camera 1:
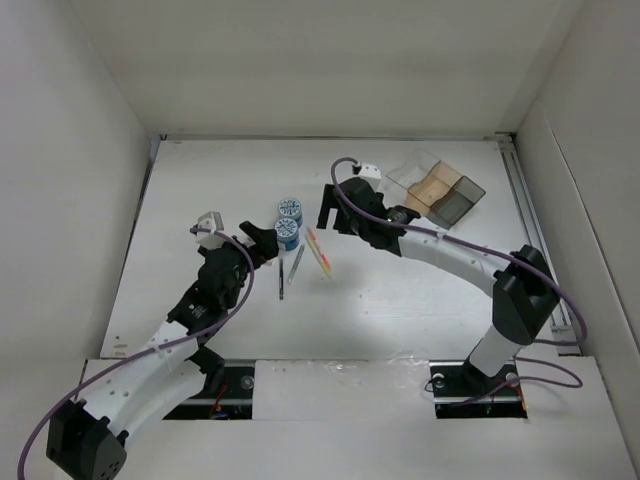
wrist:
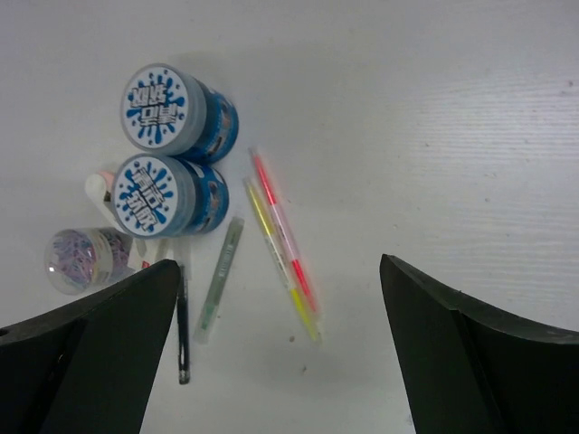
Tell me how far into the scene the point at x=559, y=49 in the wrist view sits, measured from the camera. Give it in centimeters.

Approximately 23.2 cm.

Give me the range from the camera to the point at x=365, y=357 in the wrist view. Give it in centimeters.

Approximately 27.8 cm.

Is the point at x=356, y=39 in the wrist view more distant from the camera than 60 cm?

No.

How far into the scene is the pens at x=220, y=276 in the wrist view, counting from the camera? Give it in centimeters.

Approximately 31.2 cm.

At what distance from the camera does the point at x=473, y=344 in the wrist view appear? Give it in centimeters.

Approximately 7.5 cm.

